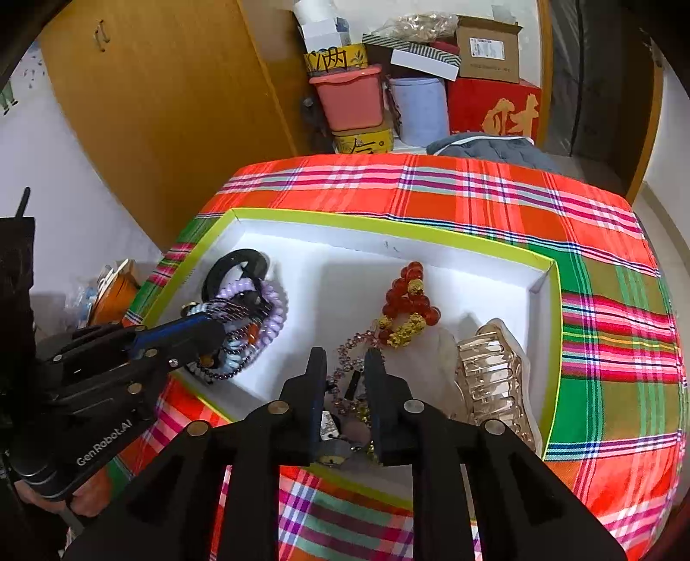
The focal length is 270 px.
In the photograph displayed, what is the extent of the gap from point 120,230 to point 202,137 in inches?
24.65

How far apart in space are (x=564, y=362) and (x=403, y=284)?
12.2 cm

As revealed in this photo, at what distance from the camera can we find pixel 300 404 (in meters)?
0.08

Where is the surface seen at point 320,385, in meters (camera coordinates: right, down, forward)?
(-0.008, 0.035, 0.094)

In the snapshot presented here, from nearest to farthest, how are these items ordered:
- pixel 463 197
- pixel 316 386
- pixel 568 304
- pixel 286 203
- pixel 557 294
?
pixel 316 386 → pixel 557 294 → pixel 568 304 → pixel 463 197 → pixel 286 203

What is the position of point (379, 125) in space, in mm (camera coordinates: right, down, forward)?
(119, -548, 759)

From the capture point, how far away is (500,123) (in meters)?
0.73

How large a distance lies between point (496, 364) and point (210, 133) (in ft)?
2.54

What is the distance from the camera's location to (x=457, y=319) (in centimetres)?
15.6

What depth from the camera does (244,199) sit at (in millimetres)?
305

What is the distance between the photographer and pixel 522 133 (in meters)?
0.73

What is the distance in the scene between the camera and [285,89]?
0.53 m

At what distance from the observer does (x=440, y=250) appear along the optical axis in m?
0.17

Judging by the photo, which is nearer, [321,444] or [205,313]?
[321,444]

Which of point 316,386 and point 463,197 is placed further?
point 463,197

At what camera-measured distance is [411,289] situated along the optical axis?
144mm

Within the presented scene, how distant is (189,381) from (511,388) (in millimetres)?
182
